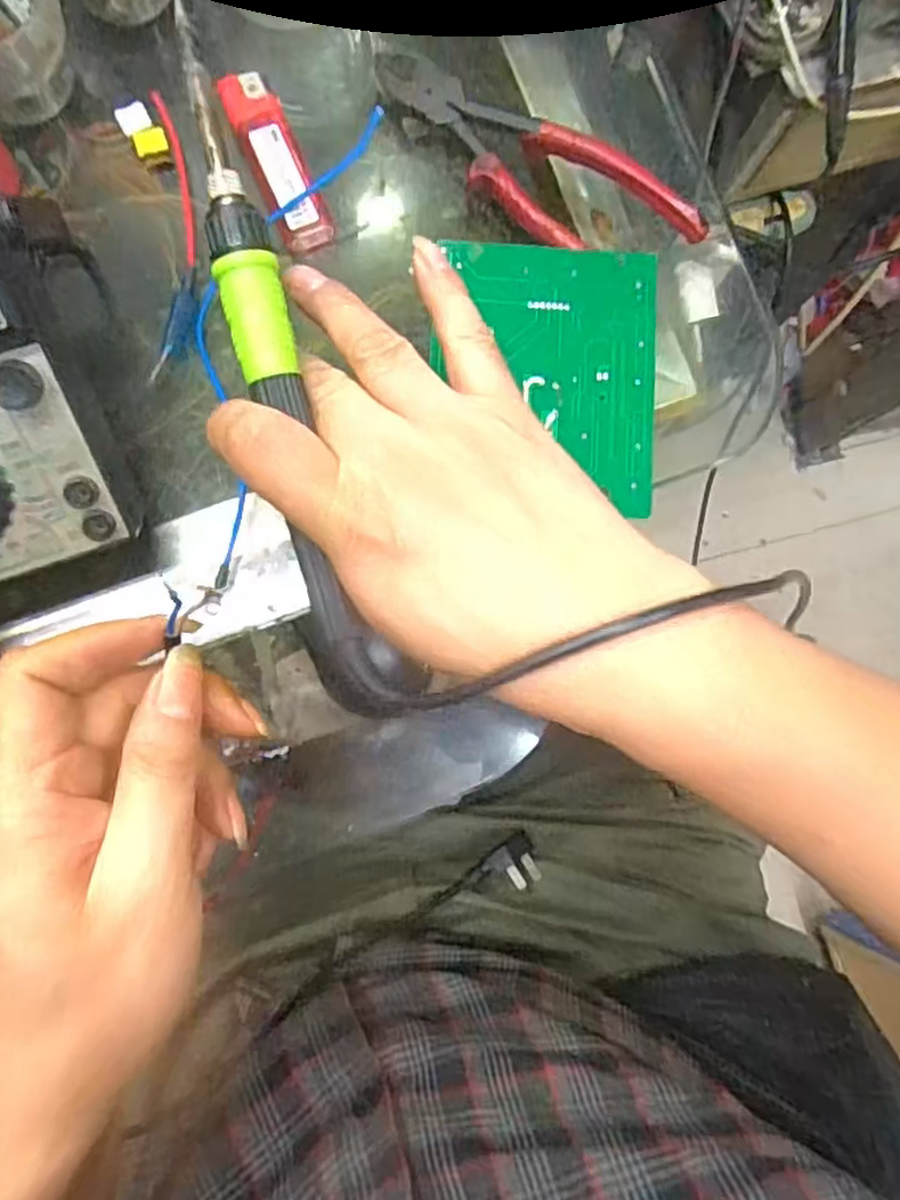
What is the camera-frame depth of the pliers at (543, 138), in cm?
32.1
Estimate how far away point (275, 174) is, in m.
0.317
